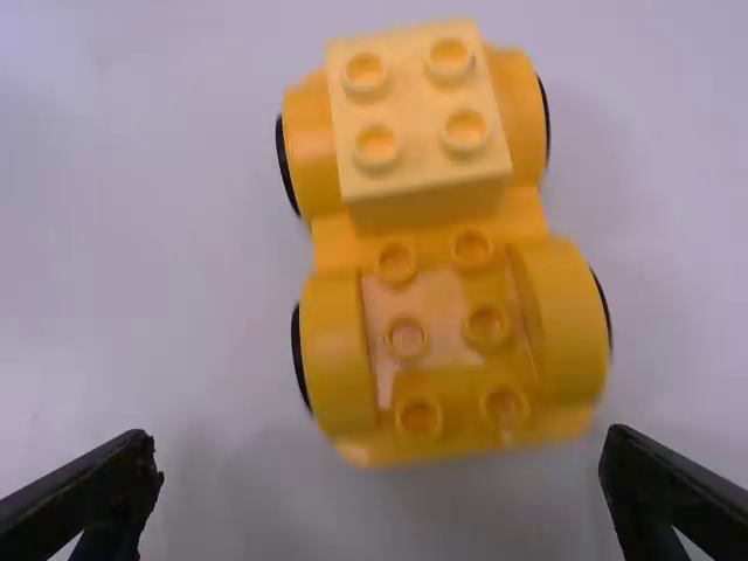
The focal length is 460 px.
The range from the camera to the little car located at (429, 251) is 9.7 cm.
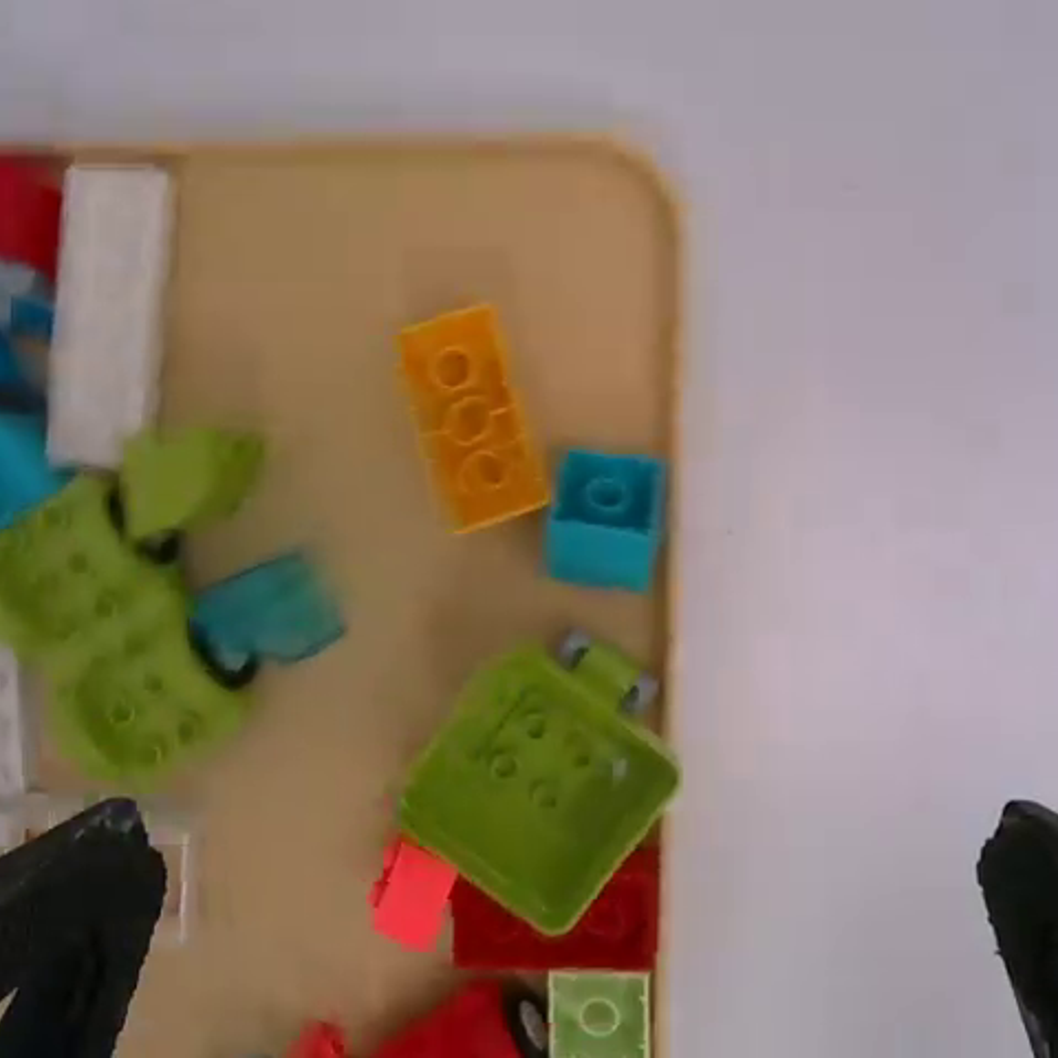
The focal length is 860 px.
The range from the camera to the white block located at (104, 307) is 27.6 cm.
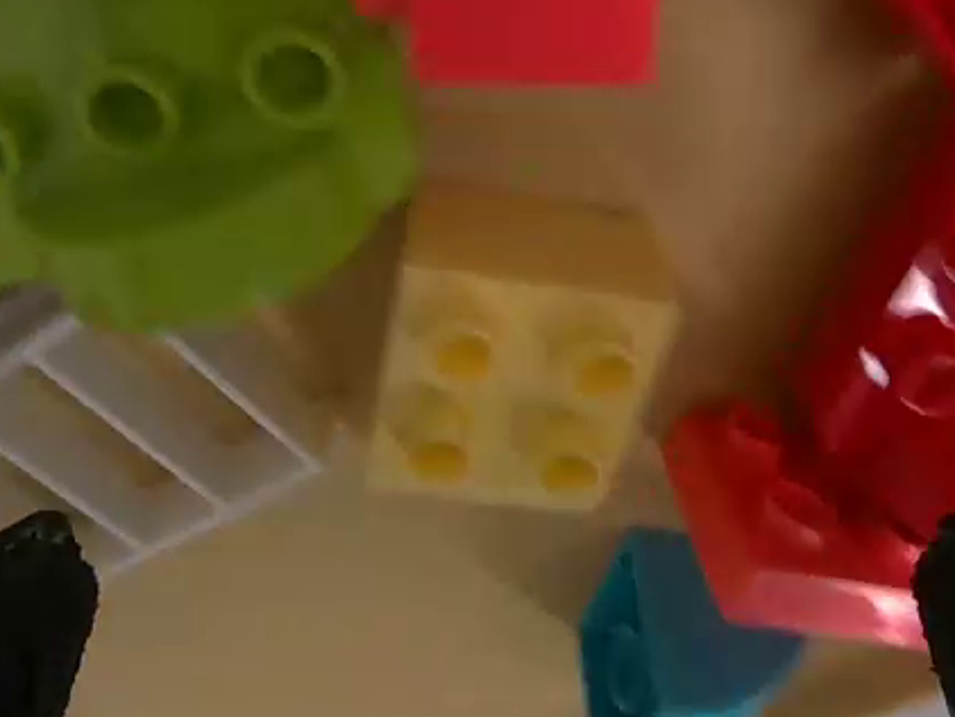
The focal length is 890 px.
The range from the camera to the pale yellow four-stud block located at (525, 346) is 10.4 cm.
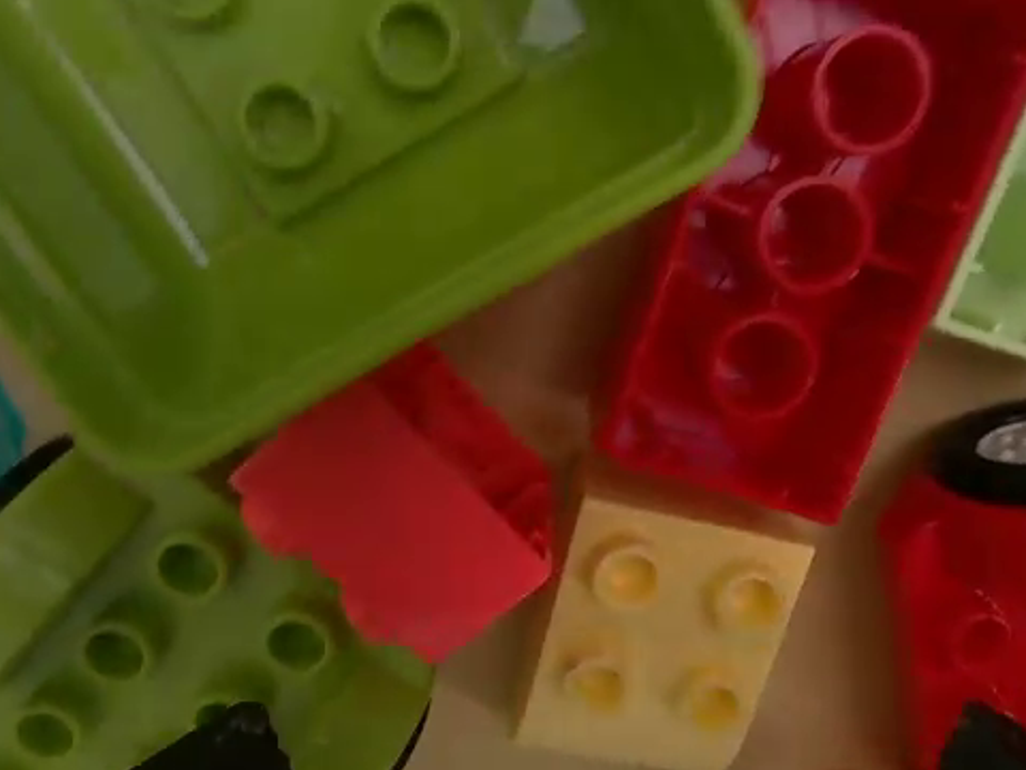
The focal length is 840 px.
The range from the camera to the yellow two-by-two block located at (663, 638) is 11.8 cm.
